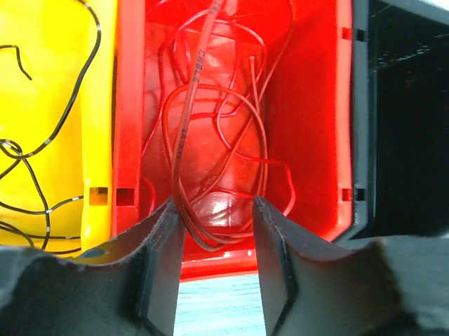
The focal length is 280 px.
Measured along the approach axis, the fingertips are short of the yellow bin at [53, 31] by 8.6 cm.
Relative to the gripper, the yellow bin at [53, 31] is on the left.
